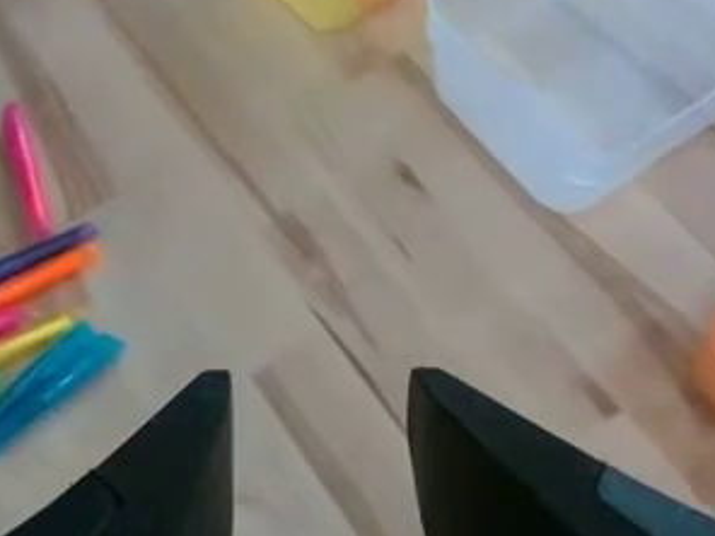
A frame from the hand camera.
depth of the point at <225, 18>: 46.8cm.
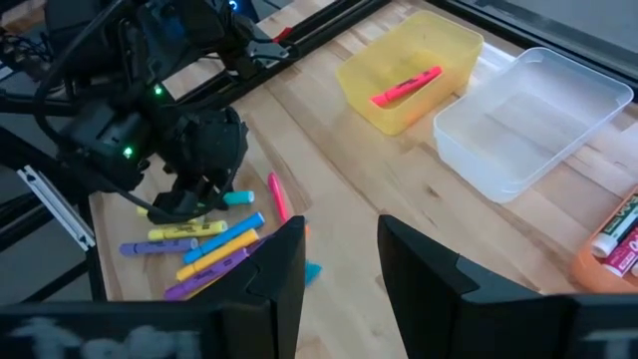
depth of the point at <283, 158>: 50.9cm.
